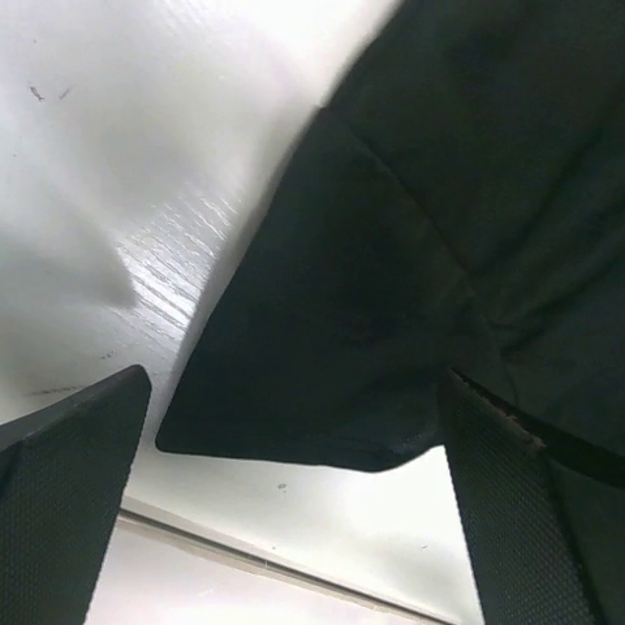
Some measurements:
- What's the distance between the gripper's fingertips and the black cloth at [499, 207]?
- About 97 millimeters.
